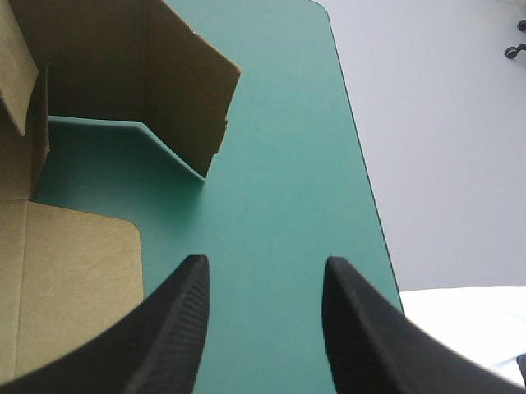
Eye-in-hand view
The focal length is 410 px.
Q: Tell me the sideways distance I'd have to cover to line up with the teal-green cover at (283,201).
1: right 2.1 cm
2: left 2.1 cm
A: 1
Q: How far should the end effector advance along its axis to be level with the teal-green cover?
1: 28.9 cm
2: 14.4 cm
A: 1
